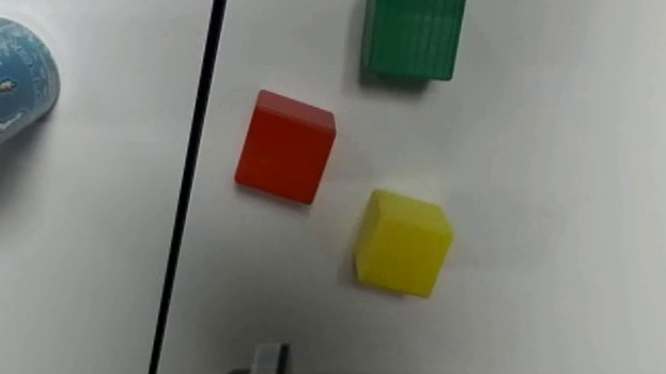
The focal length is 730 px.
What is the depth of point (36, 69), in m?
0.42
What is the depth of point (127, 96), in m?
0.46
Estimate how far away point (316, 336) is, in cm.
54.6
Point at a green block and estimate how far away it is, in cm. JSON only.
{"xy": [413, 13], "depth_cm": 40.1}
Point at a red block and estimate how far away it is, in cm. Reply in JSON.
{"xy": [290, 138], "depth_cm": 42.8}
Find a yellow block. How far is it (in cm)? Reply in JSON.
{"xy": [403, 234], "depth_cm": 45.8}
